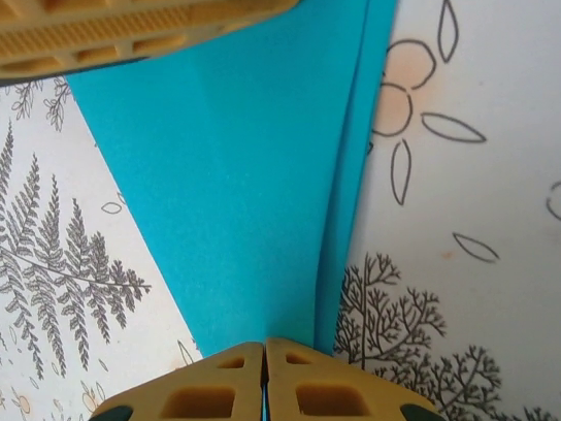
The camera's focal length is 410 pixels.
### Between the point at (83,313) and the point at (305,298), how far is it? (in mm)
90 mm

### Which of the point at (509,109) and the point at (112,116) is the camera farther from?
The point at (112,116)

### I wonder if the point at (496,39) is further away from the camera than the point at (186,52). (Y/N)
N

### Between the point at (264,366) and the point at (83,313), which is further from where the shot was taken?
The point at (83,313)

